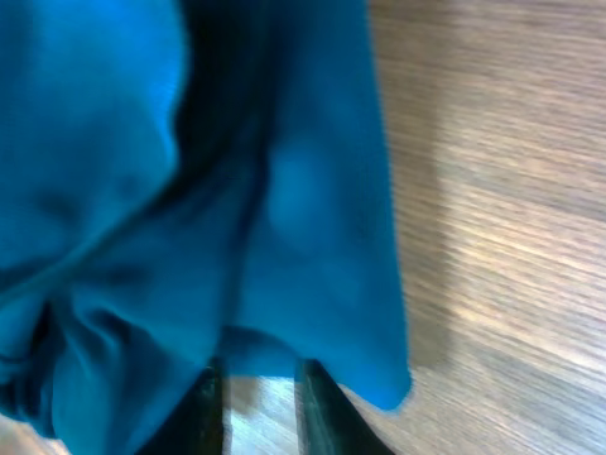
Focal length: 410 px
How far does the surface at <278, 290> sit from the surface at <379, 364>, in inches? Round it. 2 inches
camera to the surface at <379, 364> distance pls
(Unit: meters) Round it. 0.16 meters
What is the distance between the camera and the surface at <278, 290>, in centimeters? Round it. 16 centimeters
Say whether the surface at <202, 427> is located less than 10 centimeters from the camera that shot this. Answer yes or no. Yes
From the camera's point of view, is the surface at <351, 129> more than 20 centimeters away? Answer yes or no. No
